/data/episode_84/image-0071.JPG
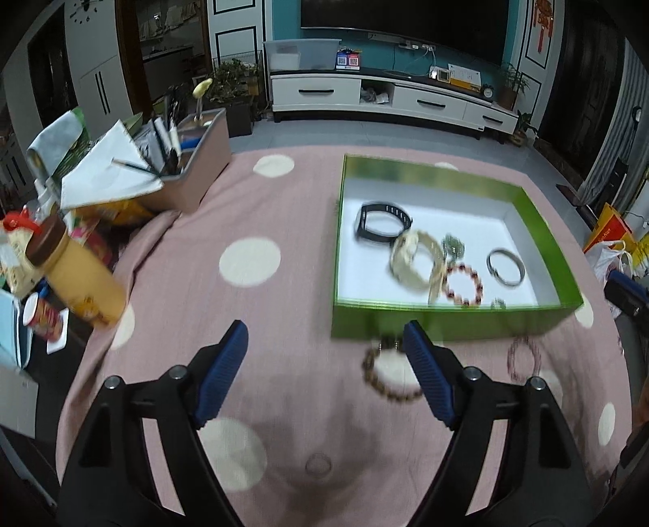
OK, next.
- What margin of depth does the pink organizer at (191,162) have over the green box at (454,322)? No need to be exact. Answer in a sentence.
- I'd say 117 mm.
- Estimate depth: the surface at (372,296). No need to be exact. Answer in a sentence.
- It's about 247 mm away.
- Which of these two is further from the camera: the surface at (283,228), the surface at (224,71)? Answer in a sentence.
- I'd go with the surface at (224,71).
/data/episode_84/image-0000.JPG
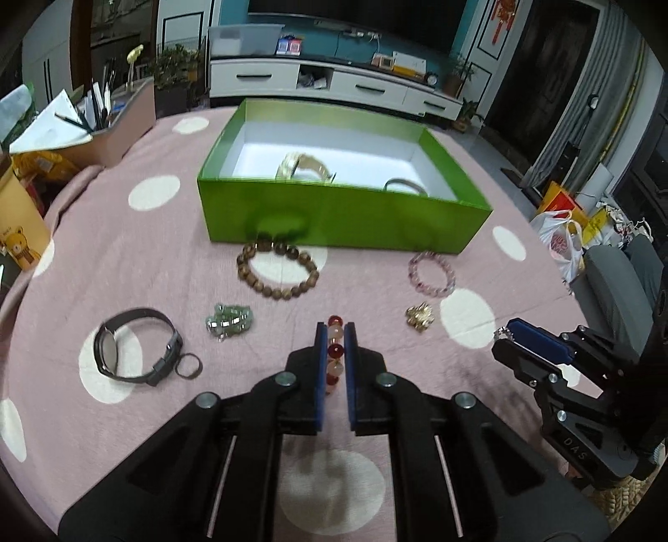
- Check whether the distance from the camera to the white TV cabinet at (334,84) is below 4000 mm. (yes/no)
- yes
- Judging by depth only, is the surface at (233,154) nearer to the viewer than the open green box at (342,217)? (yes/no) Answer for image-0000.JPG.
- no
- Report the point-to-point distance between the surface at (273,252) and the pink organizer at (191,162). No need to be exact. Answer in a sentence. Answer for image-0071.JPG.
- It comes to 177 mm.
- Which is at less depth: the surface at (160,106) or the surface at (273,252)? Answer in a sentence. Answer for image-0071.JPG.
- The surface at (273,252) is closer to the camera.
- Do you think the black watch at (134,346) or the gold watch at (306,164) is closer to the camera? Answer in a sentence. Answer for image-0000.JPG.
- The black watch is the nearer one.
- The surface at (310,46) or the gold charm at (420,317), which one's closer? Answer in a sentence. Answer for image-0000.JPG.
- The gold charm at (420,317) sits closer.
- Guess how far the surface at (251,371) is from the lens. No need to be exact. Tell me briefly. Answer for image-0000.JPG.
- About 163 mm from the camera.
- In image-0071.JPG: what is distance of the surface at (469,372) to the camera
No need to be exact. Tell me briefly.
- 69 mm from the camera.
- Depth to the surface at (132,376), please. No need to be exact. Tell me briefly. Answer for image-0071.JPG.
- Estimated at 174 mm.
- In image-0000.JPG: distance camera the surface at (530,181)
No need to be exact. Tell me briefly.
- Roughly 1708 mm from the viewpoint.
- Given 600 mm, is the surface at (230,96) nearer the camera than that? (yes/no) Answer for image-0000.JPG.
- no
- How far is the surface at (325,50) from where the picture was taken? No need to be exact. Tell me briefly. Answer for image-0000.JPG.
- 1479 mm from the camera.
